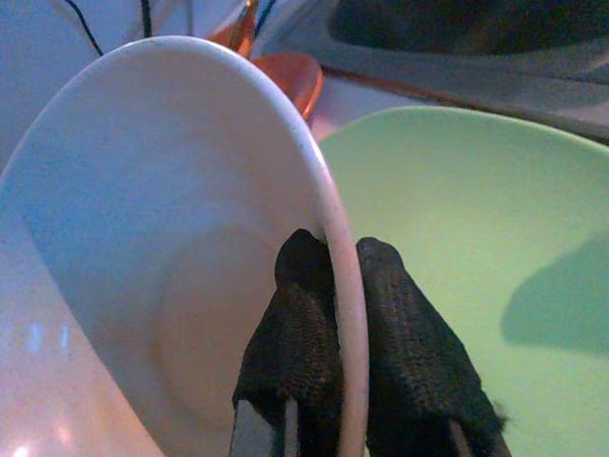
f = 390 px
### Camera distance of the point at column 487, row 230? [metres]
roughly 0.136 metres

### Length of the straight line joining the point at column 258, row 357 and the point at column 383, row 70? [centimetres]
roughly 23.7 centimetres

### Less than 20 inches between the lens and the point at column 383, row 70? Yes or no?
yes

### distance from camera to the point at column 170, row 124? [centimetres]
roughly 12.3 centimetres

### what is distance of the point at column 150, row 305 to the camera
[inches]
roughly 6.2 inches

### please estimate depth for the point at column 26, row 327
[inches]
roughly 5.8 inches

